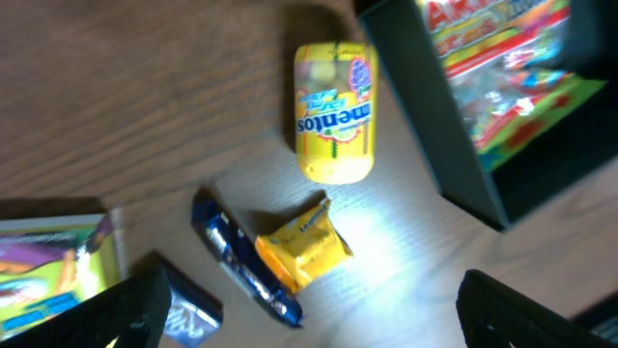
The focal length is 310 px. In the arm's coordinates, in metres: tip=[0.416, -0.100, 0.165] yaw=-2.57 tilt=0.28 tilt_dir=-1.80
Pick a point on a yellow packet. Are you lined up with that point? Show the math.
Yellow packet: at (301, 251)
Going straight down, the gripper lands at: (267, 161)
Gap right in the picture ≈ 0.022 m
Gap up in the picture ≈ -0.068 m
Picture right, in the arm's axes = (cos(yaw), sin(yaw)) = (cos(-2.57), sin(-2.57)) = (-0.841, -0.541)
Picture up, in the arm's axes = (-sin(yaw), cos(yaw)) = (0.541, -0.841)
Move = gap right · picture right + gap up · picture up = 0.022 · (-0.841, -0.541) + (-0.068) · (0.541, -0.841) = (-0.055, 0.045) m
New position = tip + move = (0.416, -0.100) + (-0.055, 0.045) = (0.361, -0.055) m
Length of the move = √((-0.055)² + 0.045²) = 0.071 m
Lined up (within 0.02 m)? 0.071 ≥ 0.02, so no
